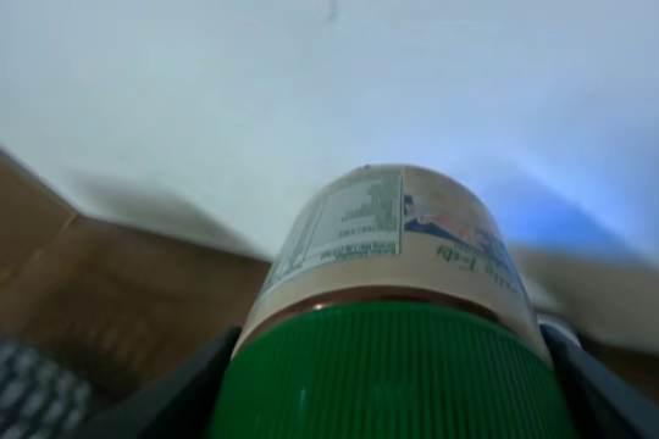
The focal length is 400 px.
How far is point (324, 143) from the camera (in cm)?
28.9
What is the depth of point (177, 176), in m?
0.438
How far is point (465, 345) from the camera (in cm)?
6.2
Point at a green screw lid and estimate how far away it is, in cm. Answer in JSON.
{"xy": [375, 370], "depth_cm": 5.7}
